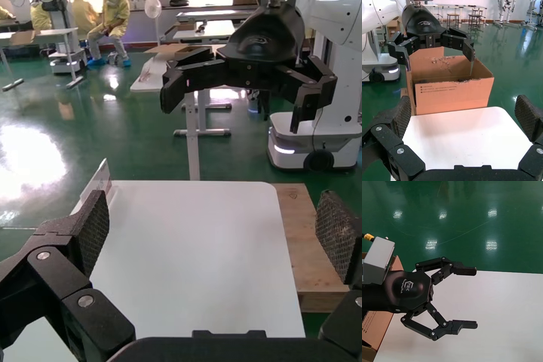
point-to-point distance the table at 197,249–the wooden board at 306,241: 0.9 meters
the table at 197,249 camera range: 0.8 meters
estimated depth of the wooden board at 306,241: 1.5 meters
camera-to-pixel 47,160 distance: 2.9 meters
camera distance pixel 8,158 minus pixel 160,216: 2.0 meters
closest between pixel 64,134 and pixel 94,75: pixel 64,134
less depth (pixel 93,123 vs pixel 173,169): pixel 173,169
